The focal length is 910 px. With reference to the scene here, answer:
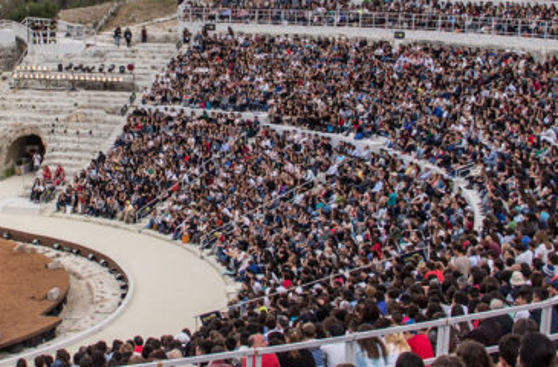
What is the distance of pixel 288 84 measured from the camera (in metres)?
36.1

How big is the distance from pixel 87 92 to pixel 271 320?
91.6 feet

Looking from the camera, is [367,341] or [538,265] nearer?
[367,341]

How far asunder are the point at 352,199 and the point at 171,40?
22.1 metres

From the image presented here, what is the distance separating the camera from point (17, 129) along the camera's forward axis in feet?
128

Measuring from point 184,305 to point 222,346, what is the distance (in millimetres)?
12065

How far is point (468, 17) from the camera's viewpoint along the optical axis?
38.2 m

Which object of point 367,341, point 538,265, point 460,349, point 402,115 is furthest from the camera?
point 402,115

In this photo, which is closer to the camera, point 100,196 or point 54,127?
point 100,196

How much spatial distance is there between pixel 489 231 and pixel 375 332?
31.7 feet

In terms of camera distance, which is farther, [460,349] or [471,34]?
[471,34]

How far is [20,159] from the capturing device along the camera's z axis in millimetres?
40216

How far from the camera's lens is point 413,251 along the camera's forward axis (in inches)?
781

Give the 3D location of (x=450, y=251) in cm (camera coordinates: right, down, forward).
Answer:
(317, 125, 1777)

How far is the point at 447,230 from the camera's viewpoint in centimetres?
2001

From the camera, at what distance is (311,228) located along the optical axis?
78.2 ft

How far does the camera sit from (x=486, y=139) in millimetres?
26393

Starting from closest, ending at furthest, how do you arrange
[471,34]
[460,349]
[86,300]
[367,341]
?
[460,349] < [367,341] < [86,300] < [471,34]

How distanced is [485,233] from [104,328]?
31.1ft

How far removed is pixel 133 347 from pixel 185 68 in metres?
27.6

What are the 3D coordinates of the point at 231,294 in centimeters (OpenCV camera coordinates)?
(-121, 277, 2311)

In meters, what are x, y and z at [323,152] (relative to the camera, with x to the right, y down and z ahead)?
(1.39, -1.02, 29.53)

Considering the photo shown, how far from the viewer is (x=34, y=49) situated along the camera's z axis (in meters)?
45.2
